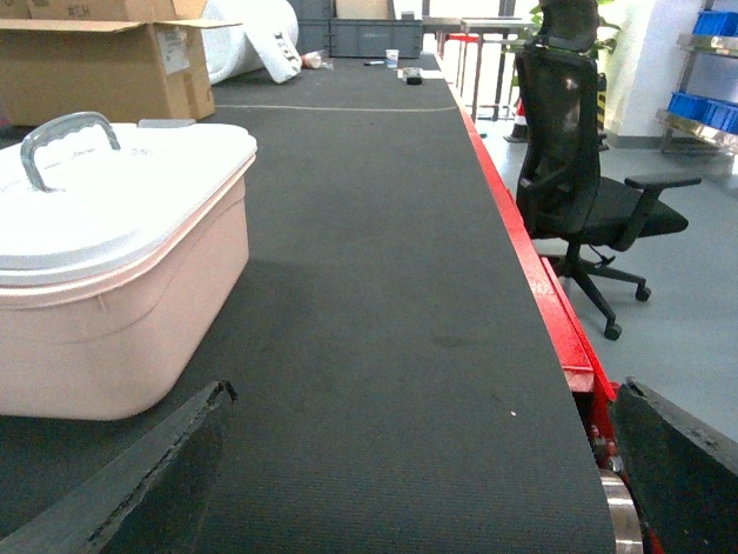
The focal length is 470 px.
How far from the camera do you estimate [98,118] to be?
1.424 ft

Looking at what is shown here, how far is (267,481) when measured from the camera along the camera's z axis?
335 mm

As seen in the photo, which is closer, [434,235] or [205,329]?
[205,329]

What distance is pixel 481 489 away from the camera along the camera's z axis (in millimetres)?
328

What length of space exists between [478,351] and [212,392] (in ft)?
1.265

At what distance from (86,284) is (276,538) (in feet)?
0.651

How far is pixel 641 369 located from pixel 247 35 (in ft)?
6.087

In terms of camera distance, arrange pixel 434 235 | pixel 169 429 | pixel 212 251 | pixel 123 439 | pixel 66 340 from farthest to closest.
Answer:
pixel 434 235 > pixel 212 251 > pixel 123 439 > pixel 66 340 > pixel 169 429

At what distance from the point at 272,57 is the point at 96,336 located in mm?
1792

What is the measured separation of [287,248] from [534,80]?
51.85 inches

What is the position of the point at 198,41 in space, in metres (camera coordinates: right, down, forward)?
(-0.458, -0.630, 1.282)

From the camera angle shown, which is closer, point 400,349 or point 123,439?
point 123,439

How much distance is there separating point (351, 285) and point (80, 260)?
31.7cm

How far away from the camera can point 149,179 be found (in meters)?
0.381

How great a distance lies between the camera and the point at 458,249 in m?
0.645

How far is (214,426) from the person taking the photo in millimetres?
95

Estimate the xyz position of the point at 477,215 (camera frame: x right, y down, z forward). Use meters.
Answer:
(0.173, -0.097, 0.752)

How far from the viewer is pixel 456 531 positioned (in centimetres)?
30.6

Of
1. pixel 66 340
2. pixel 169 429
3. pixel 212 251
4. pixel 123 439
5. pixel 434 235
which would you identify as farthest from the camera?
pixel 434 235

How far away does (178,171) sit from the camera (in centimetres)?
40.0

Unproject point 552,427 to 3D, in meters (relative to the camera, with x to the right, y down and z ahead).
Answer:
(0.148, 0.121, 0.372)

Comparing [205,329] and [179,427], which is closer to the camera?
[179,427]

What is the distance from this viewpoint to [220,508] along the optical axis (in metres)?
0.320
